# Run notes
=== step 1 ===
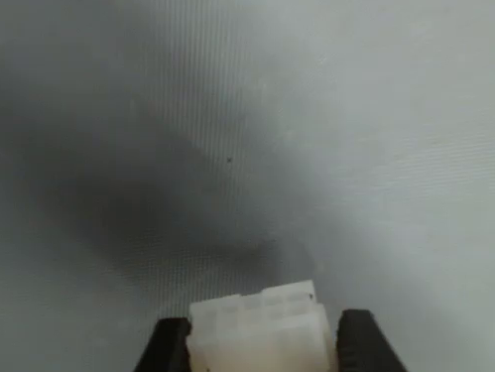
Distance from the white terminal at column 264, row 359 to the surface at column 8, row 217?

7.0 centimeters.

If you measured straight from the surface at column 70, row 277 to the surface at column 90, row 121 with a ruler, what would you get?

4.1 centimeters.

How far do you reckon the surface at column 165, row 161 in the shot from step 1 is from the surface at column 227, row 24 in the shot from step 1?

3.4 centimeters.

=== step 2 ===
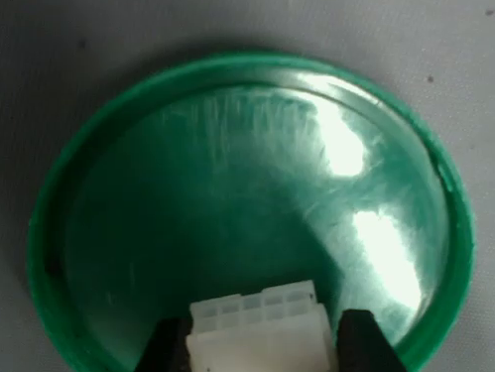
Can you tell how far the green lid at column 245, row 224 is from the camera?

11.9 centimeters.

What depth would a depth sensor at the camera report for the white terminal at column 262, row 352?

11.3 centimeters.

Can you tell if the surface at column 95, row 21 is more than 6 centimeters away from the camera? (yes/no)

Yes.

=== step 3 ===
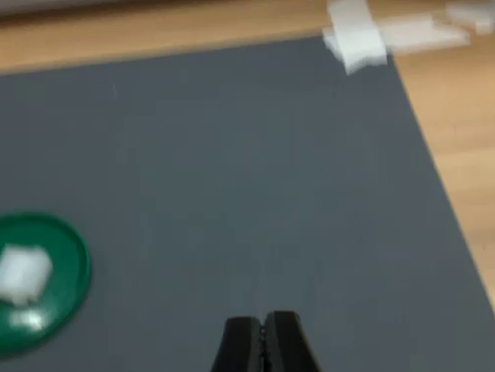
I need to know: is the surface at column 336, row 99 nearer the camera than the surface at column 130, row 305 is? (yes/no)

No.

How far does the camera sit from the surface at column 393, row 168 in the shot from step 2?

11.6 centimeters.

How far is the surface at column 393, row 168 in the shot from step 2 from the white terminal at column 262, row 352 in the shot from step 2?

4.3 centimeters.

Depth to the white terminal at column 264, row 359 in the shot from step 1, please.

11.5 centimeters.

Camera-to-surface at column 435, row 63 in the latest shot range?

41.4 centimeters.

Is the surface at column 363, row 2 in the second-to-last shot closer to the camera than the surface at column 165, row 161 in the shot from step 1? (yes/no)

Yes.

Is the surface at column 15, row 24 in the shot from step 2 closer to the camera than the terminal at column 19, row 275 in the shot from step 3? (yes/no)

Yes.

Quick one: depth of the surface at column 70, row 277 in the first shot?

14.8 centimeters.

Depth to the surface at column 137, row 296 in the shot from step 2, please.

12.4 centimeters.

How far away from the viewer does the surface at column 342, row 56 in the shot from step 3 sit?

42.2 centimeters.

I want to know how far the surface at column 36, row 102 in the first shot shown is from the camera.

13.2 centimeters.

